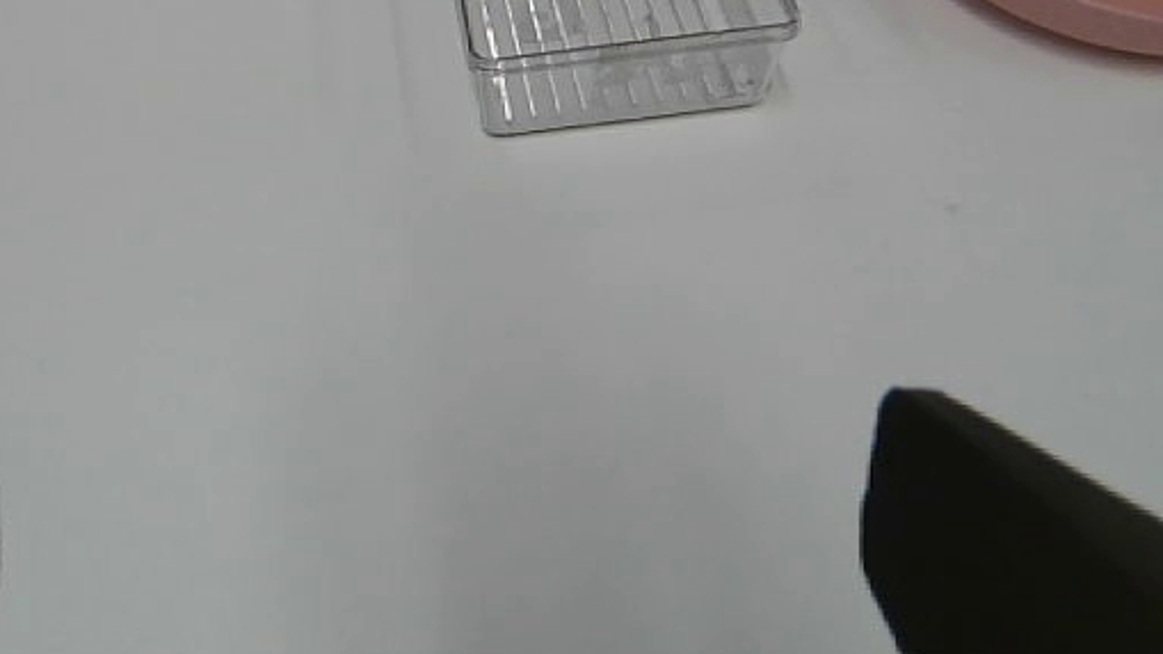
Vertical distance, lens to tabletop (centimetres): 35.7
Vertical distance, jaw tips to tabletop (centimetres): 24.4
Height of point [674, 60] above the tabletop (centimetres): 3.2
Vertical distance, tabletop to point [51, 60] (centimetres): 0.0
